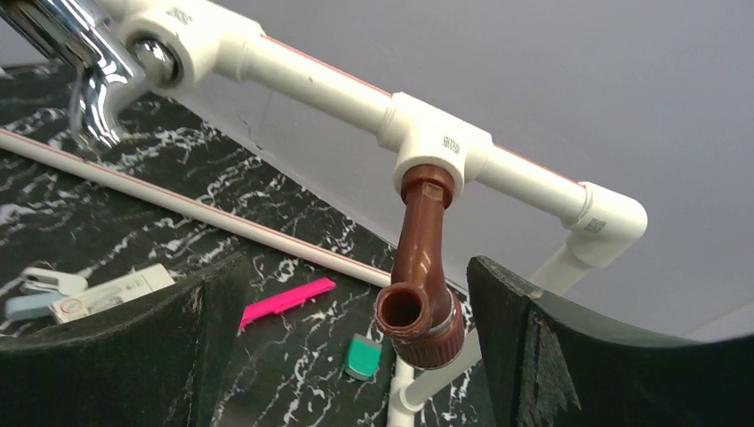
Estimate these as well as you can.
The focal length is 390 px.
Looking down the gripper's axis, the fingertips are behind the shiny silver faucet seen at column 61, row 26 by 6.3 centimeters.
Measured at the fingertips, my distance to the dark reddish-brown faucet seen at column 417, row 306 is 2.9 centimeters.
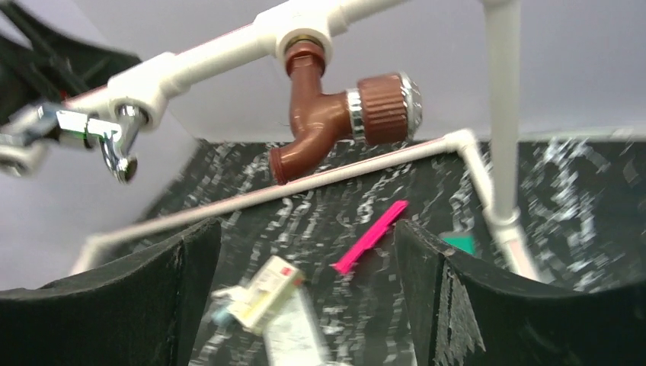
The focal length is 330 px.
Looking down the gripper's axis, the fingertips are behind the pink strip by 18.5 centimeters.
Measured at the fingertips, my distance to the brown faucet is 6.5 centimeters.
